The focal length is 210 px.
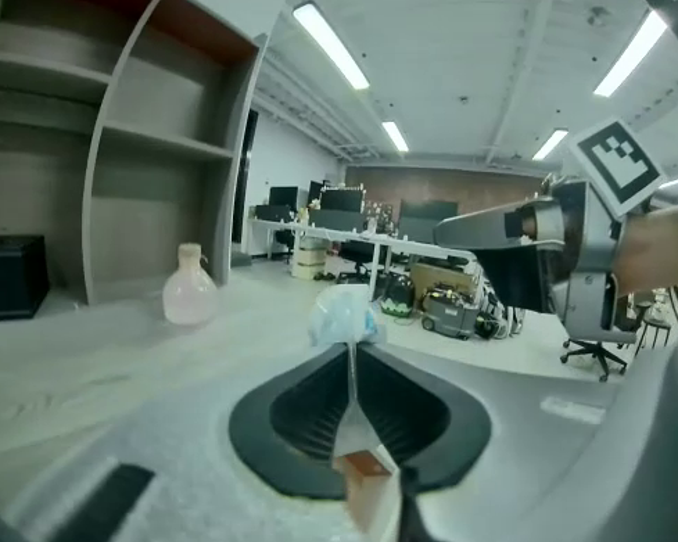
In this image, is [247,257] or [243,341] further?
[247,257]

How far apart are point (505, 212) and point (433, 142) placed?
4.802 m

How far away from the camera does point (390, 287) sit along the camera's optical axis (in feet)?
6.766

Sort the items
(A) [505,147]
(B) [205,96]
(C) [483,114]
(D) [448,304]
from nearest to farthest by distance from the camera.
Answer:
1. (B) [205,96]
2. (D) [448,304]
3. (C) [483,114]
4. (A) [505,147]

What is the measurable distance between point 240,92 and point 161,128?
18.9 centimetres

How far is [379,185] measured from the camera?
16.082 ft

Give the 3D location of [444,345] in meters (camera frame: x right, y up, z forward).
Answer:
(0.863, -0.638, 1.605)

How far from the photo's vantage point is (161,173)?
1.119ft

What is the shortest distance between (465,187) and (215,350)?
5.170 metres

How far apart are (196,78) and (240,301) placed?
1.706ft

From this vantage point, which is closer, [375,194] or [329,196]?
[329,196]

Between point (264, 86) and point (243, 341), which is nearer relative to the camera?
point (243, 341)

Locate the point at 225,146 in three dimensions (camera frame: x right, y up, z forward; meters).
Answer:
(-0.252, 0.267, 0.377)

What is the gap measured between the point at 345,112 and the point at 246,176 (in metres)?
2.064

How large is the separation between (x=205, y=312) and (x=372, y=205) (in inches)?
93.71

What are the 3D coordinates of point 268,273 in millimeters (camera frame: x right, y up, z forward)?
(-1020, -51, 2959)

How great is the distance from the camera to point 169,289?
241 mm

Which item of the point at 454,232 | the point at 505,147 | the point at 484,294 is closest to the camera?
the point at 454,232

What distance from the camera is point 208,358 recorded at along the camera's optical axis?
0.698ft

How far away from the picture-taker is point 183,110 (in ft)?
1.055

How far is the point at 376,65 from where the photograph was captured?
179.3 cm

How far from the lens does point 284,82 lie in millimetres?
2112

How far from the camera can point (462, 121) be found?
2646mm
